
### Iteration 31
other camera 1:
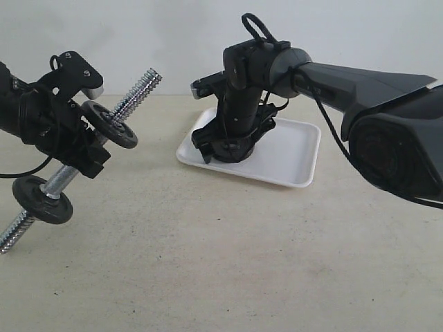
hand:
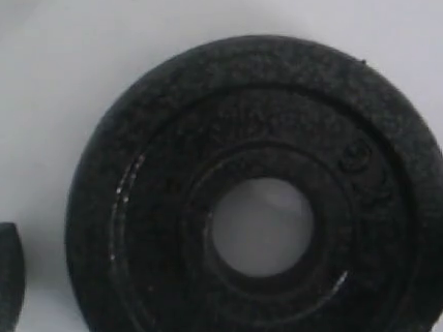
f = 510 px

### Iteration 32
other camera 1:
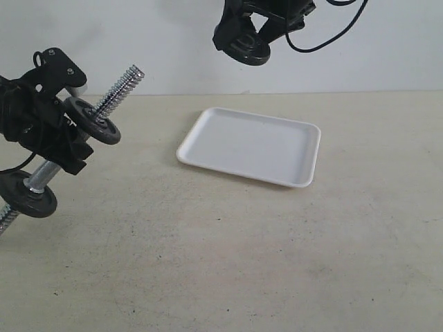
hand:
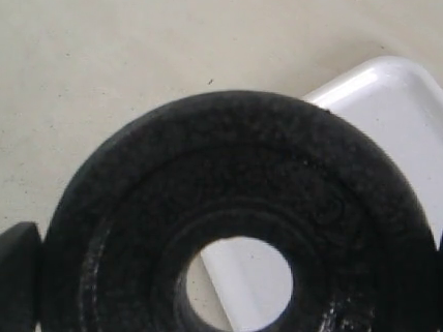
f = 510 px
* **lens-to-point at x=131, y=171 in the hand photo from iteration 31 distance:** 4 in
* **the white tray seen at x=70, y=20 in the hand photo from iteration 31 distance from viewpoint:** 5 in
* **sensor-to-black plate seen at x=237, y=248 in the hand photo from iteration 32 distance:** 4 in
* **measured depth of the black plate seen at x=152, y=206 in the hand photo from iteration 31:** 5 in
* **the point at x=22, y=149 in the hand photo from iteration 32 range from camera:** 17 in
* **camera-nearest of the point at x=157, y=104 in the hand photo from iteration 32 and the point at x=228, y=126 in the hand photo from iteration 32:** the point at x=228, y=126 in the hand photo from iteration 32
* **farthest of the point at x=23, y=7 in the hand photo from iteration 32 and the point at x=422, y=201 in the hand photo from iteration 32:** the point at x=23, y=7 in the hand photo from iteration 32
